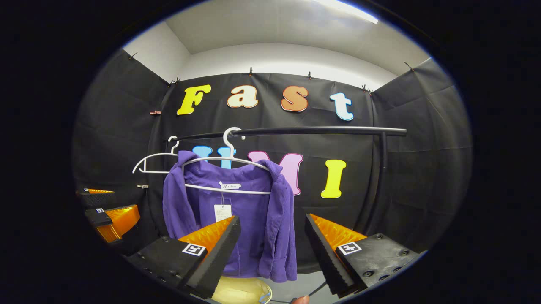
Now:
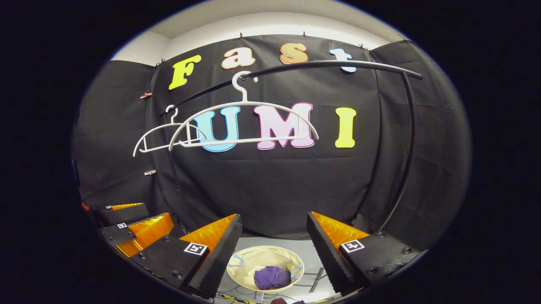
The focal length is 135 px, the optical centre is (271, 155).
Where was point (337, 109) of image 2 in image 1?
[327, 161]
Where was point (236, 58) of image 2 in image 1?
[241, 96]
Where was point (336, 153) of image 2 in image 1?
[321, 202]
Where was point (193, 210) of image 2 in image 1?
hidden
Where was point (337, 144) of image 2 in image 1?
[323, 194]
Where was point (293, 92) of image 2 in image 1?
[286, 142]
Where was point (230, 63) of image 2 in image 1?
[234, 102]
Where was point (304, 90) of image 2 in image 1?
[297, 141]
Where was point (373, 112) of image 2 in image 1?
[364, 164]
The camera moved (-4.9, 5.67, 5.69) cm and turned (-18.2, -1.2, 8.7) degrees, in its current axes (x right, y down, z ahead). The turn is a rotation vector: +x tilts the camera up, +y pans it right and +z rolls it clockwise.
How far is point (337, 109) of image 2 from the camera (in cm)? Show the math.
In image 1: (327, 161)
Lens distortion: too large to triangulate
Estimated depth ≈ 74.1 cm
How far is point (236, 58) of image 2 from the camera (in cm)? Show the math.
In image 1: (241, 96)
Lens distortion: too large to triangulate
Estimated depth ≈ 67.7 cm
